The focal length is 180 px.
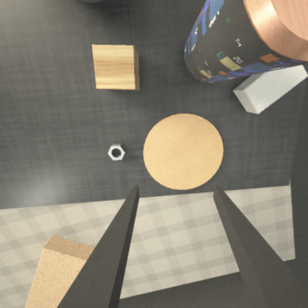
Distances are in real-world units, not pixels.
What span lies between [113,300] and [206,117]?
0.553ft

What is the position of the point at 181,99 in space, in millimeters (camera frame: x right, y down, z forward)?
(29, -57, 184)

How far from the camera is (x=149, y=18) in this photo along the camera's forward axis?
163 mm

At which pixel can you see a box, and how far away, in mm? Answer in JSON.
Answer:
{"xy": [56, 271], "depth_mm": 239}

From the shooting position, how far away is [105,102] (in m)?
0.19

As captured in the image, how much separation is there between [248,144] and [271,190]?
7.2 centimetres

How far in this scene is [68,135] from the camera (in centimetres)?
20.1

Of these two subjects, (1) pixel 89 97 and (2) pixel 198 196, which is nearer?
(1) pixel 89 97

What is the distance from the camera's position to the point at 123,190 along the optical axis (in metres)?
0.22

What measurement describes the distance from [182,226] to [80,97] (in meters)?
0.20

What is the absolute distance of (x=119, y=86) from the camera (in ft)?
0.50

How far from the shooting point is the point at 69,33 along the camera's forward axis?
170 mm

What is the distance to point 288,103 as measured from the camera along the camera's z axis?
7.11 inches

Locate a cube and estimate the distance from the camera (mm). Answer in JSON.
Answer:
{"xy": [116, 67], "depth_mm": 147}

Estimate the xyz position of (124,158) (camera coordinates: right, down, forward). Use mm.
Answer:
(-34, 6, 208)

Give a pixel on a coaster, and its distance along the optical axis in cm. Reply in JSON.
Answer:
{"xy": [183, 151], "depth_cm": 19.8}

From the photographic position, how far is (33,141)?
0.20 m

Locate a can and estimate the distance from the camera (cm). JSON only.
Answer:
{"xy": [272, 35], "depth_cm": 5.2}

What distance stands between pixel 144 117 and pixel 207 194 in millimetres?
122

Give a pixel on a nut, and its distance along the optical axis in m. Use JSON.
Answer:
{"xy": [113, 154], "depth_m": 0.203}

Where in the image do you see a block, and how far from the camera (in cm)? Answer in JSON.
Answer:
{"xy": [268, 87], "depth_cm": 15.3}
